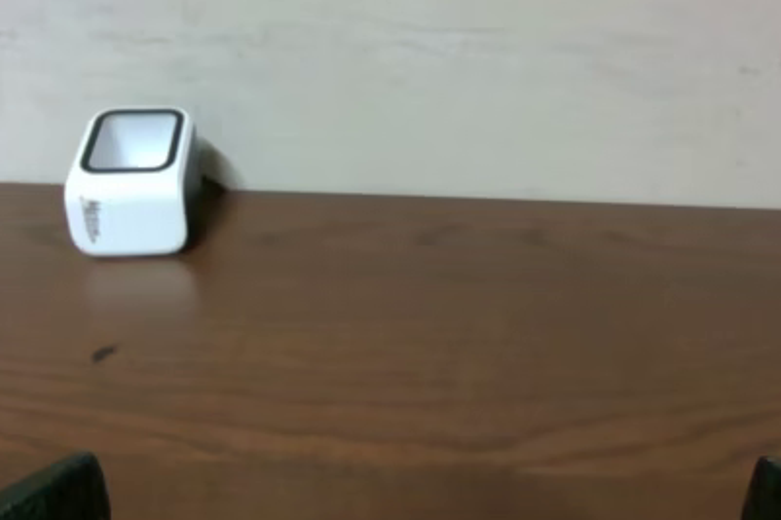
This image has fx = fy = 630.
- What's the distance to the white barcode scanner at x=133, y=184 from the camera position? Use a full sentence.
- The z-distance from the camera to the white barcode scanner at x=133, y=184 is 47 centimetres.
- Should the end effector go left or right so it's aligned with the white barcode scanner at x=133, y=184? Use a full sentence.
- The white barcode scanner at x=133, y=184 is positioned to the gripper's left.
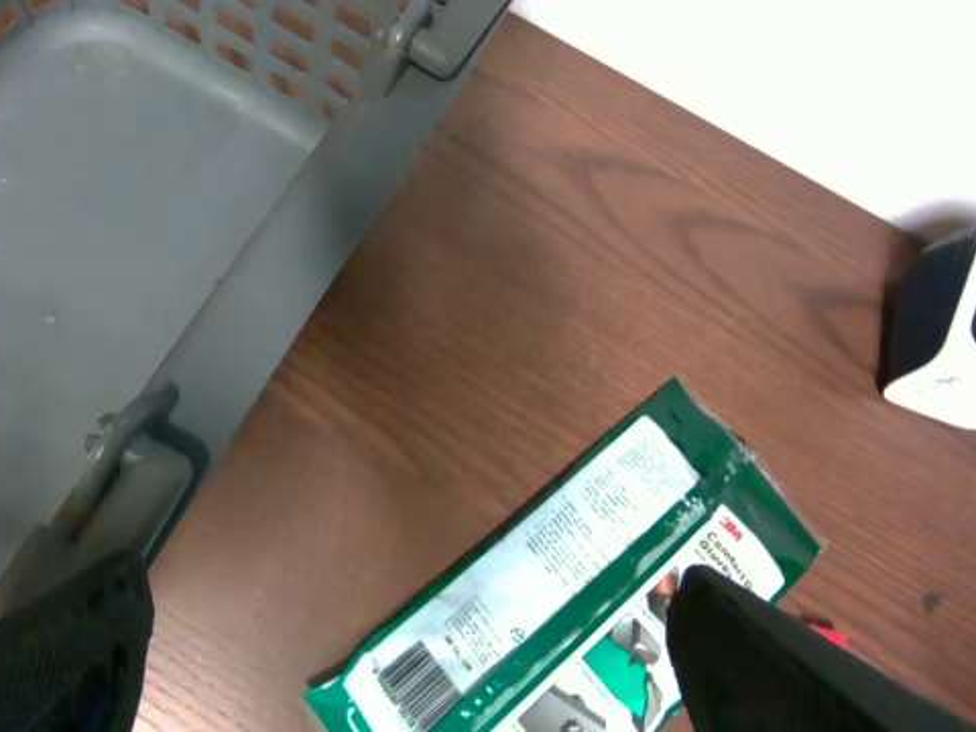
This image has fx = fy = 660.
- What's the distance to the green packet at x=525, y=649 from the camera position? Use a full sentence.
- The z-distance from the camera to the green packet at x=525, y=649 is 36 centimetres.
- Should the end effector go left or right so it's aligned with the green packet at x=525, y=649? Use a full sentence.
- The green packet at x=525, y=649 is positioned to the gripper's right.
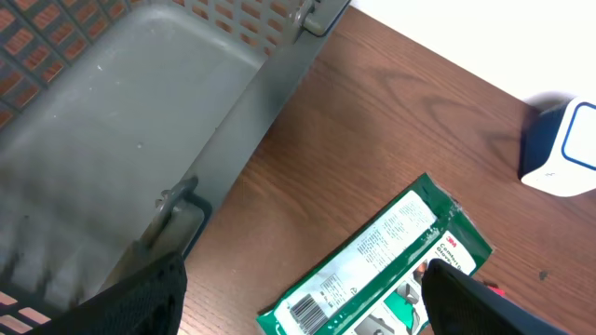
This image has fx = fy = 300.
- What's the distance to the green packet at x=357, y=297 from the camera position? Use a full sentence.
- The z-distance from the camera to the green packet at x=357, y=297 is 36 centimetres.
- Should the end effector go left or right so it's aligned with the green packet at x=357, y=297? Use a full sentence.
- The green packet at x=357, y=297 is positioned to the gripper's right.
